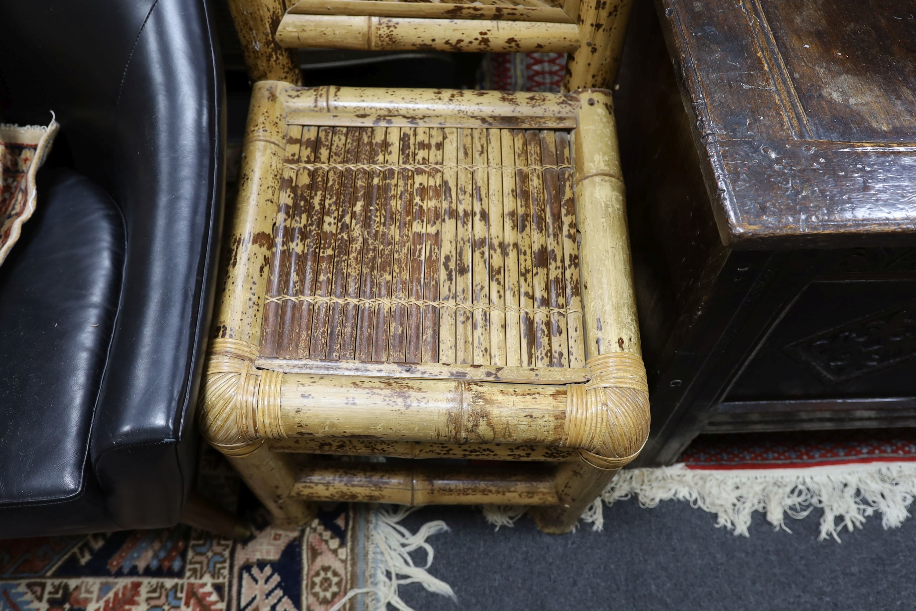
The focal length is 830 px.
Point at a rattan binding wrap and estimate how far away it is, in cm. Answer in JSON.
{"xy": [609, 411], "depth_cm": 77.9}
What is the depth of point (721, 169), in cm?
70.4
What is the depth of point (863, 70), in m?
0.78
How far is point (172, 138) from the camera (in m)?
0.82
